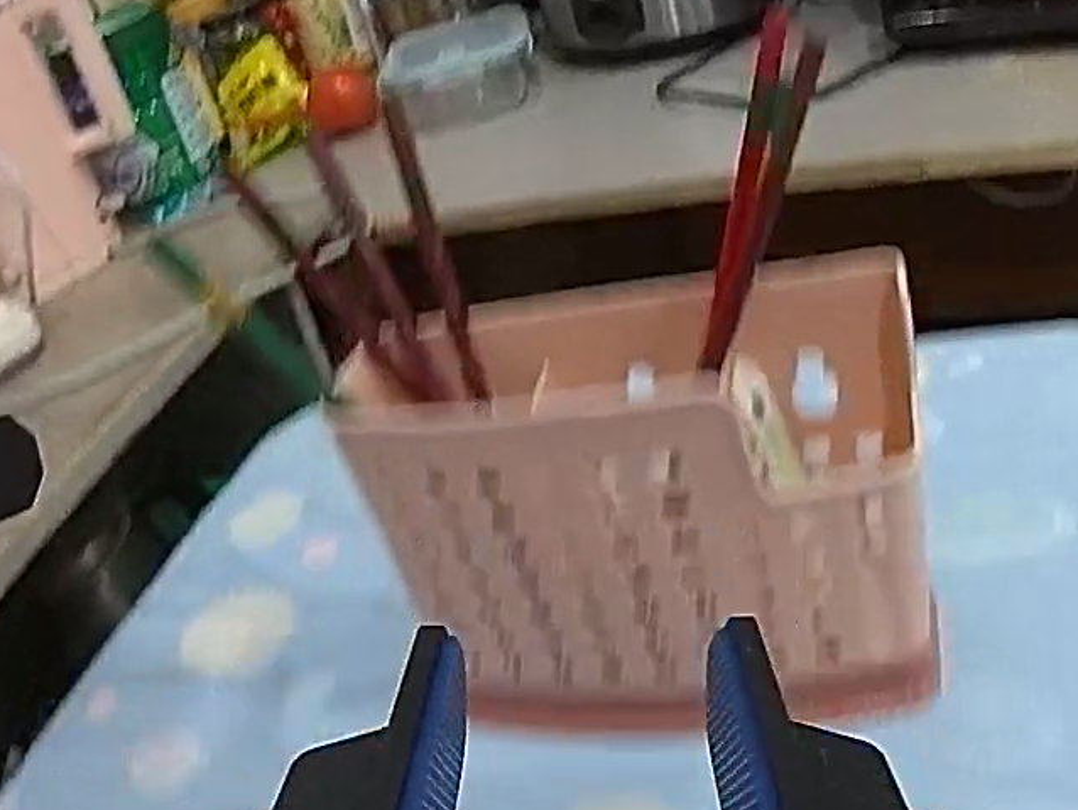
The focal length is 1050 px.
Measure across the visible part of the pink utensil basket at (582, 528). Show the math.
Actual size ≈ 16.0 cm
Edge pixels: (609, 287), (673, 729)
Apparent size = √((673 − 609)² + (729 − 287)²) = 447 px
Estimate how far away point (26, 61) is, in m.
0.736
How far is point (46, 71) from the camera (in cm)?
75.9
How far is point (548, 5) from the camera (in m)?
1.006
